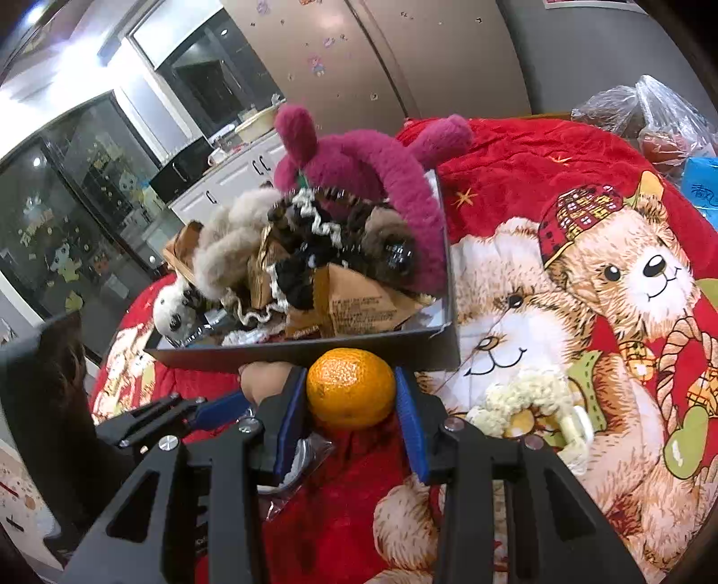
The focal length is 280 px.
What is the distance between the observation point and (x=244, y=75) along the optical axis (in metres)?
1.328

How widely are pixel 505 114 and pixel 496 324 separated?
1065 millimetres

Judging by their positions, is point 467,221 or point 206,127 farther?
point 206,127

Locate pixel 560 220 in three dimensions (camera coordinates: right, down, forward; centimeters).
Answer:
(14.7, -5.6, 14.8)

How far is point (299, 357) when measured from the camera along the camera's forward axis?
0.147 m

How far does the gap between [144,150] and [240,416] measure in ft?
8.303

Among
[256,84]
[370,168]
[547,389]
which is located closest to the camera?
[547,389]

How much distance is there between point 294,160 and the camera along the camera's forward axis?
0.616 feet

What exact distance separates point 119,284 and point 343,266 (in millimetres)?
2103

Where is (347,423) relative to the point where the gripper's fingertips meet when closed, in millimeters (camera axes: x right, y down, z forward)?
(-3, 15, -21)

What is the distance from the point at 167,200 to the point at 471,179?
2167 mm

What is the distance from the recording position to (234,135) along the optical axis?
1522mm

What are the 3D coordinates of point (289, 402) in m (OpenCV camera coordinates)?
(-0.022, 0.035, 0.090)

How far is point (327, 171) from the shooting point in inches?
7.19

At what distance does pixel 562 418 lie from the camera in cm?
8.4

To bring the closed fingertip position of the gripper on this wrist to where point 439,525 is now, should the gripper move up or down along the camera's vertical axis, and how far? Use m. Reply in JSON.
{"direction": "down", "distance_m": 0.061}

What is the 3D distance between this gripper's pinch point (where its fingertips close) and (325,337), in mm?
28

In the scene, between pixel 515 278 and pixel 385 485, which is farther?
pixel 515 278

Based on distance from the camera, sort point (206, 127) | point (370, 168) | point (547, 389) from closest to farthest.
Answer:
point (547, 389)
point (370, 168)
point (206, 127)

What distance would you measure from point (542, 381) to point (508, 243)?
0.328ft

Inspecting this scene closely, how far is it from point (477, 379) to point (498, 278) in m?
0.066

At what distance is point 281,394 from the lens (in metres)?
0.095

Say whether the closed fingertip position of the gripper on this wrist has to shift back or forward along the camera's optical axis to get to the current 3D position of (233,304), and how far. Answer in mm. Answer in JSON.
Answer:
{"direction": "forward", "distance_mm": 56}

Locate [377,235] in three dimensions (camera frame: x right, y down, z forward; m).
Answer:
(0.012, -0.031, 0.126)

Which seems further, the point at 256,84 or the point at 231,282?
the point at 256,84

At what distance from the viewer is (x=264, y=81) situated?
1.365 meters

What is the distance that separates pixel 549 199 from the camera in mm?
162
